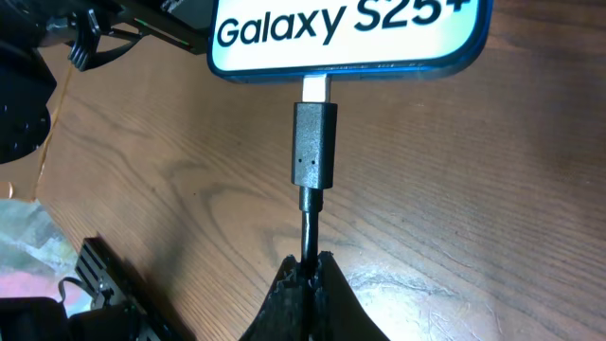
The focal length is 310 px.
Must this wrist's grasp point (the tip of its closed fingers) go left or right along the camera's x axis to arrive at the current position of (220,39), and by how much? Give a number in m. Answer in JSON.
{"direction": "left", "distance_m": 0.023}

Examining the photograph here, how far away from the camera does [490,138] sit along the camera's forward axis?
221mm

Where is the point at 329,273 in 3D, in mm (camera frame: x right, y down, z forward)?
(8, 27, 80)

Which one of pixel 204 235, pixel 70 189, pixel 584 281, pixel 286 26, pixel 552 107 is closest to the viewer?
pixel 286 26

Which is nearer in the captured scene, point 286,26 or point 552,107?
point 286,26

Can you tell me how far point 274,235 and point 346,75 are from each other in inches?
10.16

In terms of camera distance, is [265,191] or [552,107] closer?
[552,107]

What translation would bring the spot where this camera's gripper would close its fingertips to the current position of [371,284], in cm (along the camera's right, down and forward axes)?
(5.9, 6.0, 15.7)

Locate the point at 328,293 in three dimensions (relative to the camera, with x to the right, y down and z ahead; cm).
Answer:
(0.6, 2.8, 7.0)

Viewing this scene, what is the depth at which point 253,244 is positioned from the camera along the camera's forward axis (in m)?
0.330

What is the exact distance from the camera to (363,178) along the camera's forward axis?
27.1 centimetres

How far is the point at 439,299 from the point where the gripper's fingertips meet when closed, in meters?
0.175

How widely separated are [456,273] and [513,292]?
3.4cm

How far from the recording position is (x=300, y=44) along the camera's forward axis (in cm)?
8.0

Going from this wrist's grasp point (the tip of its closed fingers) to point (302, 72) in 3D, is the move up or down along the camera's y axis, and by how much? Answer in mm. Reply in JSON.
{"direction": "up", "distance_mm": 60}

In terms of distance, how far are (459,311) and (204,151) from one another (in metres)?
0.326

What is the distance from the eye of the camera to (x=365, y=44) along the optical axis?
0.074 m

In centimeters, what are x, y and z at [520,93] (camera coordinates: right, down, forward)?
(15.6, -5.4, 21.5)

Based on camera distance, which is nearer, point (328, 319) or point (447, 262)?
point (328, 319)

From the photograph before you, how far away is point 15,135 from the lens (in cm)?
16.8

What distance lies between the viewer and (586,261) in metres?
0.183

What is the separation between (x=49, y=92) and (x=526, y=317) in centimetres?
32.1

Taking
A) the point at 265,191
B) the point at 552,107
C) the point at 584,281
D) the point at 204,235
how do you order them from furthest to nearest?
1. the point at 204,235
2. the point at 265,191
3. the point at 552,107
4. the point at 584,281

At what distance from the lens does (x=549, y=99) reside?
8.08 inches

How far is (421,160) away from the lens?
0.805ft

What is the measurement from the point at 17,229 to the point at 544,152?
3.441 ft

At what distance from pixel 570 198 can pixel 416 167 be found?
0.097 meters
